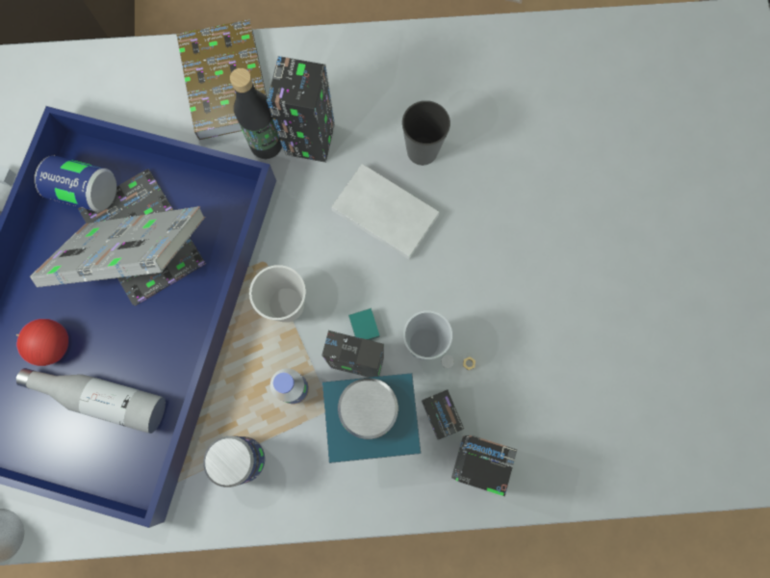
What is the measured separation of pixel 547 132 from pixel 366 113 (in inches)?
12.99

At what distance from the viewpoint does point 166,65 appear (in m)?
1.272

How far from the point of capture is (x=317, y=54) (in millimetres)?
1278

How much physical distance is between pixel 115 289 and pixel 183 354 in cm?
16.6

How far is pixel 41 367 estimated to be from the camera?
114.8 centimetres

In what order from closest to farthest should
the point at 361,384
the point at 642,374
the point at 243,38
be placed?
the point at 361,384 → the point at 642,374 → the point at 243,38

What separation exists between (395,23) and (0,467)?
1029mm

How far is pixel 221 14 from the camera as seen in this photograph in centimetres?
225.9

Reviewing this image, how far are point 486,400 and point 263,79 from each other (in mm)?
703

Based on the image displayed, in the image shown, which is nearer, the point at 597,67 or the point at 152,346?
the point at 152,346

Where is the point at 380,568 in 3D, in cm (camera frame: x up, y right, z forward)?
(-76.9, -1.2, 189.2)

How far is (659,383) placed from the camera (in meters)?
1.148

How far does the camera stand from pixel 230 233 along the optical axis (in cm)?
119.9

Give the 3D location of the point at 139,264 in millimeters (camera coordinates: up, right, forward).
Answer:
(36, -358, 1003)

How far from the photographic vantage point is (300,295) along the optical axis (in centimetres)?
116.1

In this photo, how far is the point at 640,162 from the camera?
4.044 ft

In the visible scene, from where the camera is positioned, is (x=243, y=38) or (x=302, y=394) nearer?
(x=302, y=394)
